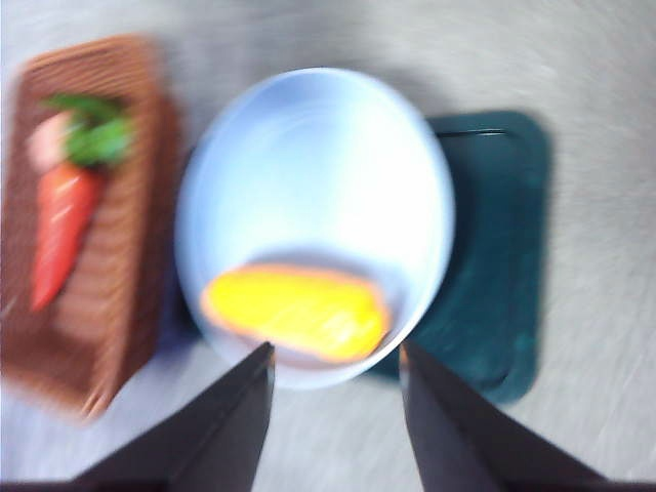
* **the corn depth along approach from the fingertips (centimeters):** 12
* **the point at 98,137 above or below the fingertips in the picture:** above
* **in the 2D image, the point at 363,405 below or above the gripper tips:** below
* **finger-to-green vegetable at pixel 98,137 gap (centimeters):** 34
